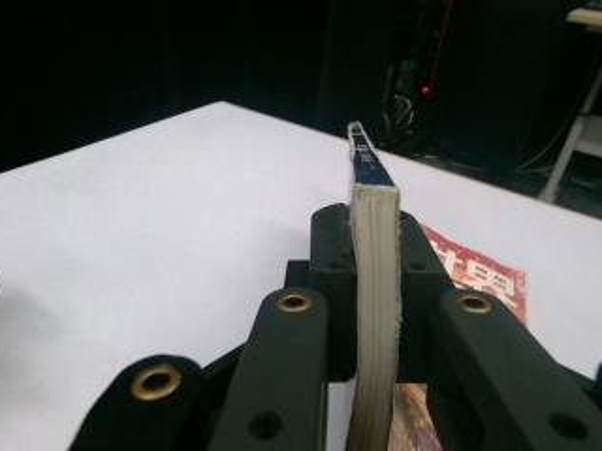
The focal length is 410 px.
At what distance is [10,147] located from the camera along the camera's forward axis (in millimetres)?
879

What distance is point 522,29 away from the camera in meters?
1.36

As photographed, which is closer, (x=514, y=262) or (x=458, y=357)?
(x=458, y=357)

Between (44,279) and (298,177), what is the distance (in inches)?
9.43

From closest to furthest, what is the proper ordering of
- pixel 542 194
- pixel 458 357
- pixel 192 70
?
pixel 458 357 < pixel 192 70 < pixel 542 194

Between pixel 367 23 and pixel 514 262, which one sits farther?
pixel 367 23

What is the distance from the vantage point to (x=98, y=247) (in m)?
0.33

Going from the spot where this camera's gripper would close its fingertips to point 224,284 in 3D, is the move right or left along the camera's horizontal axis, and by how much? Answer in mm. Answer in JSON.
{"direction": "left", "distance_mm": 70}

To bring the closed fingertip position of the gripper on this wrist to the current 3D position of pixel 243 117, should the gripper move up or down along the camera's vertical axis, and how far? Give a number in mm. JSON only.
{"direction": "up", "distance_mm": 157}

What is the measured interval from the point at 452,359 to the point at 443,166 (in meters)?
1.90

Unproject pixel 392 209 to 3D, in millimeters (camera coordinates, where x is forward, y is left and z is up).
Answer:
(69, -16, 3)

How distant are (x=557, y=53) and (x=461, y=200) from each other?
129.4cm

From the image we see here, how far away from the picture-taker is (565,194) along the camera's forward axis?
165.1cm

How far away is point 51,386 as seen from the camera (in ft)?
0.76

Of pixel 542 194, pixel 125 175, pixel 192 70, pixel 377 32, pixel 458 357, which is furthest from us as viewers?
pixel 542 194

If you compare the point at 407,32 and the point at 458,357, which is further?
the point at 407,32

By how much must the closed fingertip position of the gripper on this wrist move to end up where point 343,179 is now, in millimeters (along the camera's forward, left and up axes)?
(317, -29, 57)

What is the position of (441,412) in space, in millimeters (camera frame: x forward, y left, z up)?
(74, -26, -35)

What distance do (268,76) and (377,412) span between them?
4.525 ft

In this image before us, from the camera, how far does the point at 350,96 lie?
1.46 m

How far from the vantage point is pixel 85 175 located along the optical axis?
0.42 m

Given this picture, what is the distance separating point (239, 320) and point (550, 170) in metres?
1.84

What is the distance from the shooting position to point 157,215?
370mm

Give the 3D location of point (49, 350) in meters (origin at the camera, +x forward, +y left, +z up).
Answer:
(0.251, 0.149, -0.075)

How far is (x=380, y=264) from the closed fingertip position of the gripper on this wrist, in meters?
0.04

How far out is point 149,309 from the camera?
0.28 meters

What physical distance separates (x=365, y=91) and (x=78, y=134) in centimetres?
93.1
